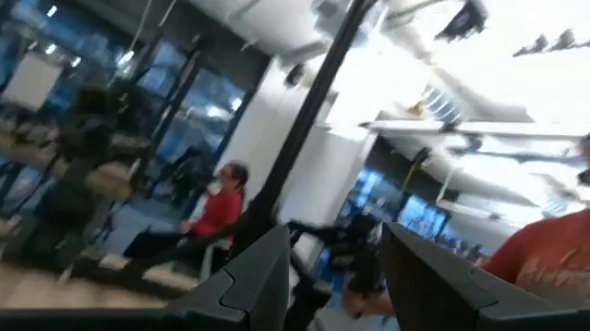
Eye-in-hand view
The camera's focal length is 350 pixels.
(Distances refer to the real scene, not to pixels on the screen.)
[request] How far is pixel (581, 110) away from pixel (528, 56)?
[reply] About 0.64 meters, straight-line.
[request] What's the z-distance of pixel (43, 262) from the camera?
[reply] It's 0.64 meters away.
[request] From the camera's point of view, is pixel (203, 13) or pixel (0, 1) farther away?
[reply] Pixel (203, 13) is more distant.
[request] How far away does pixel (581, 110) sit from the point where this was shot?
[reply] It's about 2.61 meters away.
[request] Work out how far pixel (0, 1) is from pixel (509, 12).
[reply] That's roughly 4.52 meters.
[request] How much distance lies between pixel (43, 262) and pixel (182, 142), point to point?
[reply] roughly 3.95 meters
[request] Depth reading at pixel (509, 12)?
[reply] 2.32 meters, roughly.
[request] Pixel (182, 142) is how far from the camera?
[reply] Its depth is about 4.44 meters.
